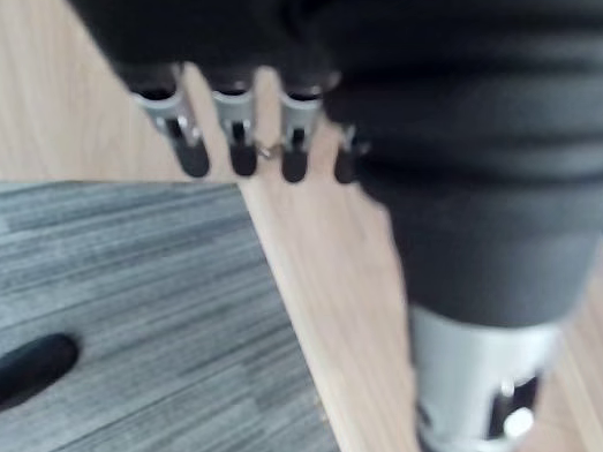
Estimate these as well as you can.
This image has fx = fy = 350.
Input: Which sits in front relative to the camera, pixel (379, 292) or pixel (91, 287)?
Output: pixel (91, 287)
Input: Which sits in front relative to the camera, pixel (366, 212) or pixel (268, 449)?
Output: pixel (268, 449)
Input: Which sits in front relative to the camera, pixel (585, 419) or pixel (195, 40)?
Output: pixel (195, 40)
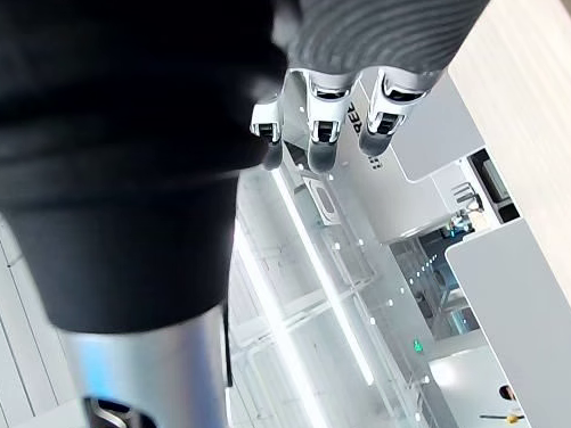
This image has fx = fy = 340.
Input: Which sits in front relative to the camera, pixel (138, 410) or pixel (393, 29)?
Output: pixel (138, 410)
Input: Which sits in front relative to the camera, pixel (320, 57) or pixel (75, 337)?
Output: pixel (75, 337)
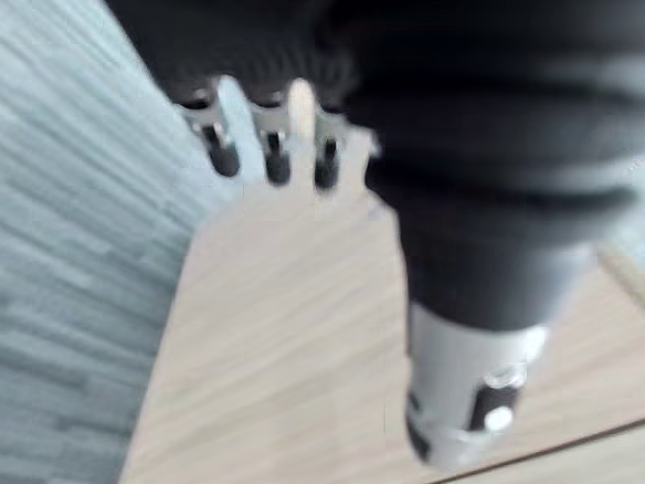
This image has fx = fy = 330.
Input: Which sits in front relative to the camera, pixel (109, 464) or pixel (146, 380)?
Output: pixel (109, 464)
Input: Which sits in front relative to the camera, pixel (9, 20) or pixel (488, 430)?
Output: pixel (488, 430)
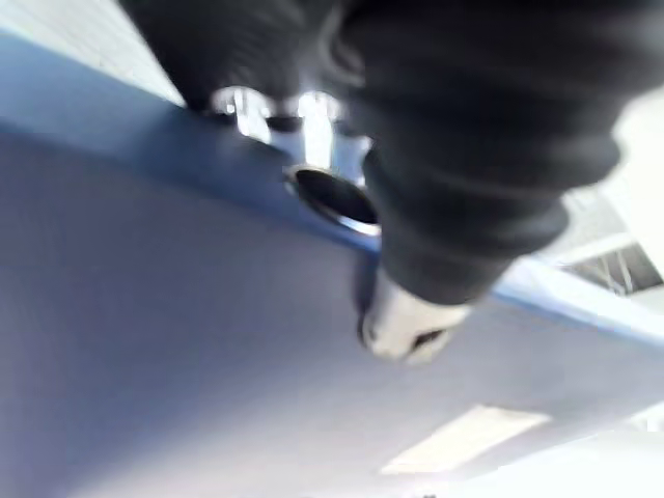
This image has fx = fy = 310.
Input: Which sits in front relative to the camera, pixel (477, 413) or pixel (104, 198)?
Output: pixel (104, 198)
Input: Which sits in front relative to the camera, pixel (120, 242) or pixel (64, 392)?
Output: pixel (120, 242)
